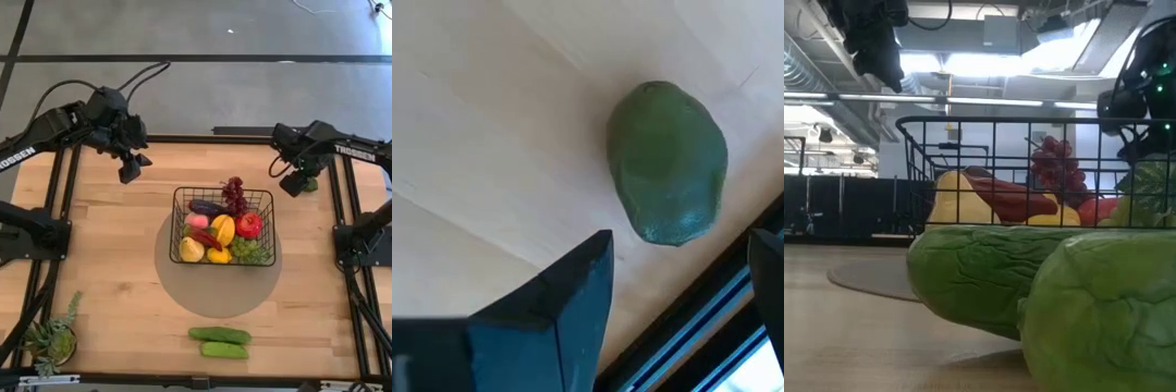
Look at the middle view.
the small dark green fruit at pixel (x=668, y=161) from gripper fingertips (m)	0.042
